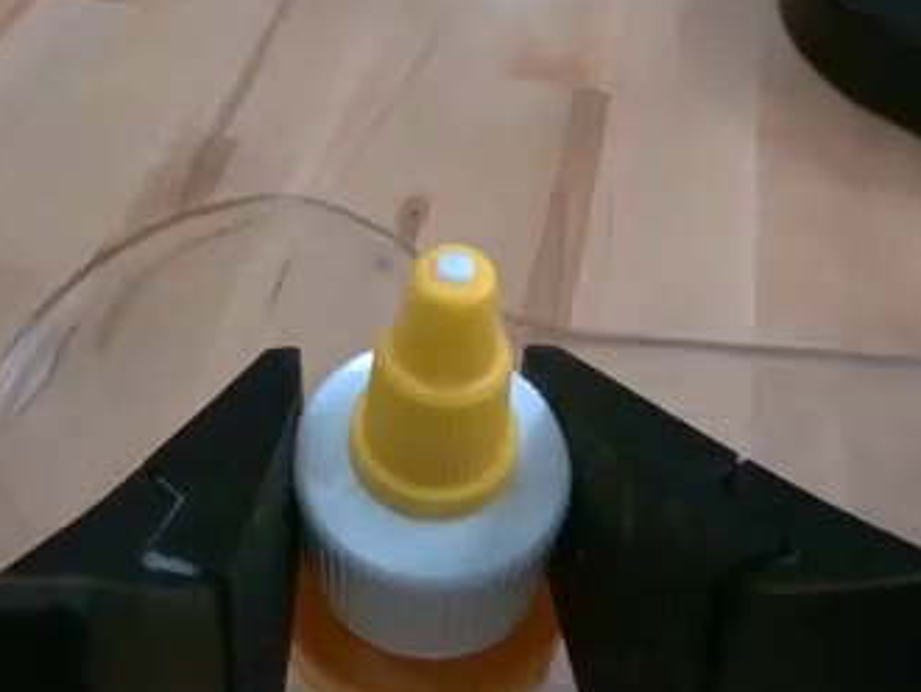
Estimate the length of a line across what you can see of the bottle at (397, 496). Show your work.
True size ≈ 2.5 cm
Edges: (299, 495), (567, 499)
Apparent size = sqrt((567 - 299)^2 + (499 - 495)^2) = 268 px
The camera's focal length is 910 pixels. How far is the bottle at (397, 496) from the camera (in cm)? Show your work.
Distance from the camera = focal length * true size / apparent size = 910 * 2.5 / 268 = 8.5 cm
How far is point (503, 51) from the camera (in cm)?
30.7
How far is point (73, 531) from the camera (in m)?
0.07
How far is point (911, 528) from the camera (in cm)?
18.7
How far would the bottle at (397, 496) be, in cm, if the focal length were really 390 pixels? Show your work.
Distance from the camera = focal length * true size / apparent size = 390 * 2.5 / 268 = 3.6 cm
